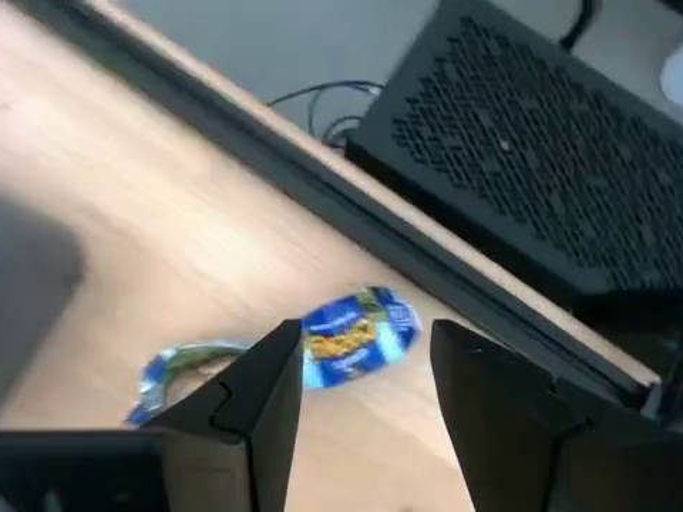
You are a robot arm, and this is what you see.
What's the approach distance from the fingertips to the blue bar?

Estimated 3.1 in.

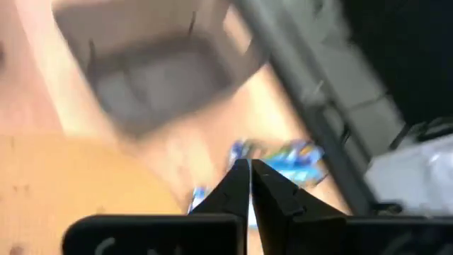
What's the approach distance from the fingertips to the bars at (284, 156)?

Estimated 6.8 in.

